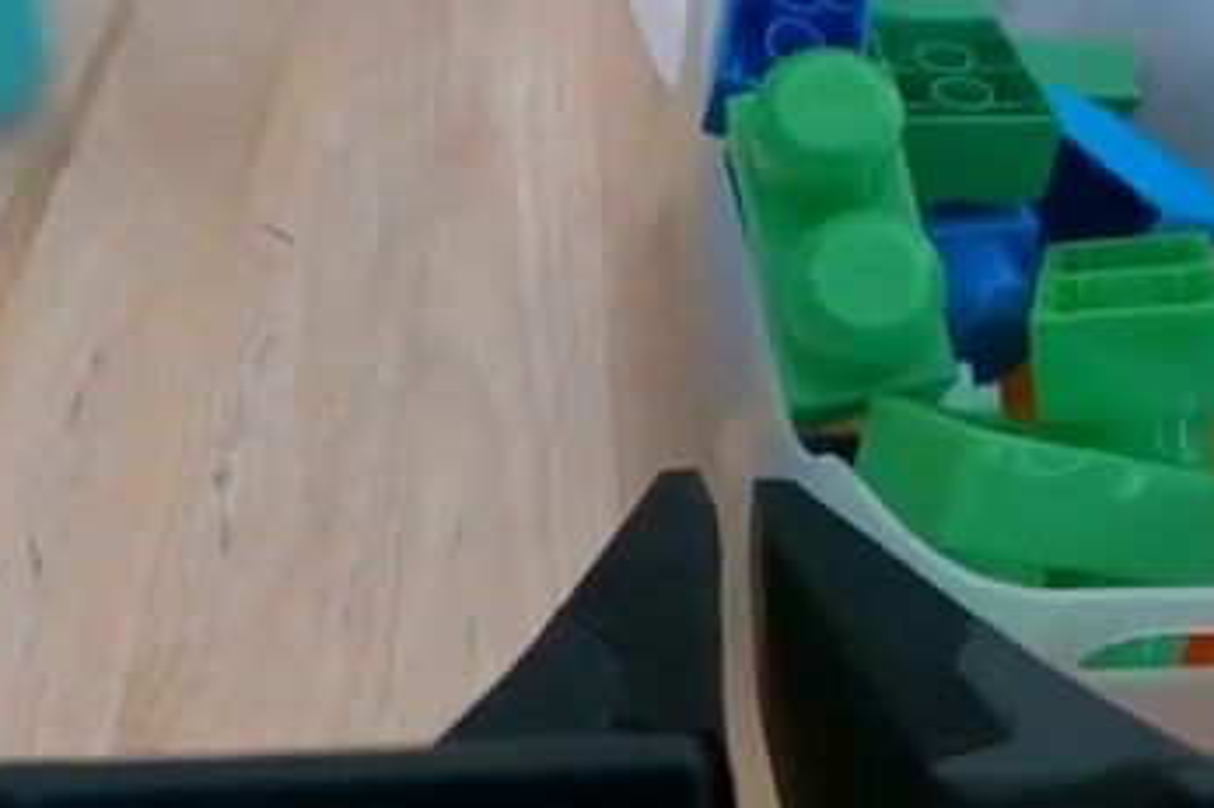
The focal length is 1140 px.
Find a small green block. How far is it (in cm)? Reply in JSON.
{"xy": [844, 253], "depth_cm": 19.1}
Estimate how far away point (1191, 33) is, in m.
0.286
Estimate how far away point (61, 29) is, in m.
0.323
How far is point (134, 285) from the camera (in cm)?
26.6
